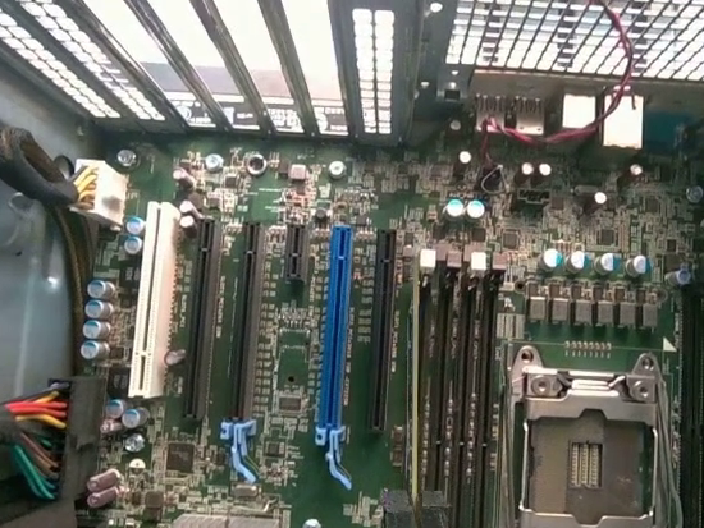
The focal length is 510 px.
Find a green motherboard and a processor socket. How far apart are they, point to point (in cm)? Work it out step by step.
Green motherboard: at (291, 385), depth ≈ 23.1 cm
Processor socket: at (584, 462), depth ≈ 22.7 cm
Difference in the image plane ≈ 13.8 cm
Depth difference = 23.1 - 22.7 = 0.4 cm
Total distance = sqrt(difference in the image plane^2 + depth difference^2) = sqrt(13.8^2 + 0.4^2) = 13.8 cm
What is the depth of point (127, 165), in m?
0.24
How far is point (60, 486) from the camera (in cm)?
20.2
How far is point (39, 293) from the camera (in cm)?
21.1
